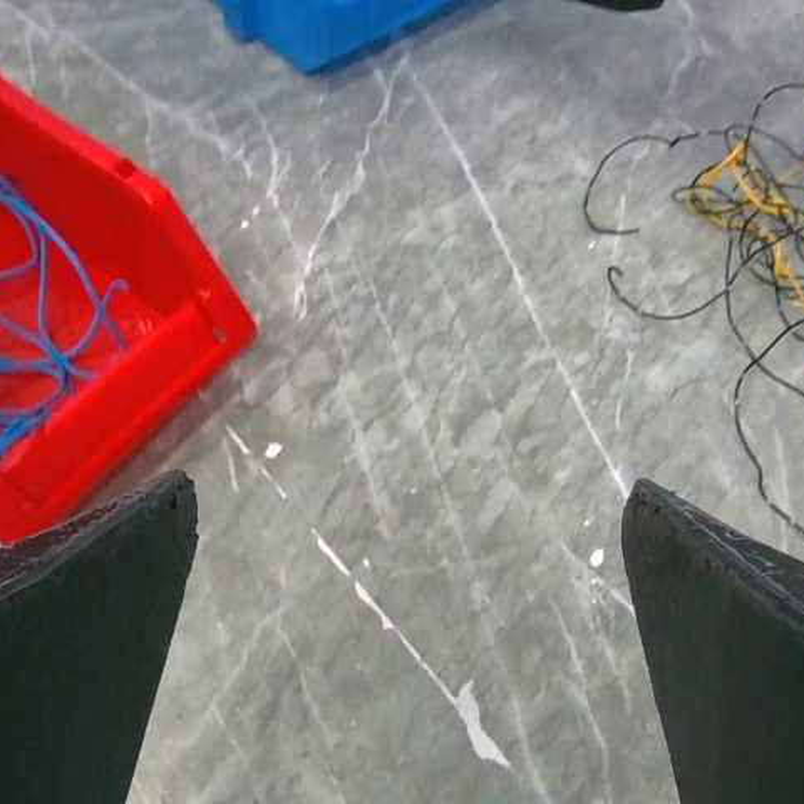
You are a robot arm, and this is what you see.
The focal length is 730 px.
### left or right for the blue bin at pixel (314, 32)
left

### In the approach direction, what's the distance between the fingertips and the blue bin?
30 cm

